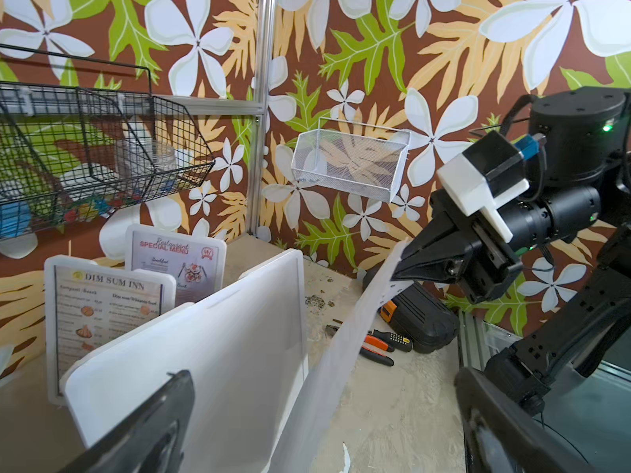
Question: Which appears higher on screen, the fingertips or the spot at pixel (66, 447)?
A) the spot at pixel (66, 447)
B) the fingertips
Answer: B) the fingertips

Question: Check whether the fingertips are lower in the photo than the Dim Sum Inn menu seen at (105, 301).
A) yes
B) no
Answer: A) yes

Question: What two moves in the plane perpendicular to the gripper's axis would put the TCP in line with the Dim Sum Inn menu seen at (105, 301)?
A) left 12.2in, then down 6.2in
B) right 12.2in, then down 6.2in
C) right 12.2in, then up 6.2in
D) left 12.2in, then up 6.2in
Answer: A) left 12.2in, then down 6.2in

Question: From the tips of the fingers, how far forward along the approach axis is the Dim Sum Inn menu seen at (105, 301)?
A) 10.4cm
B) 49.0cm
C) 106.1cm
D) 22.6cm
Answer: D) 22.6cm

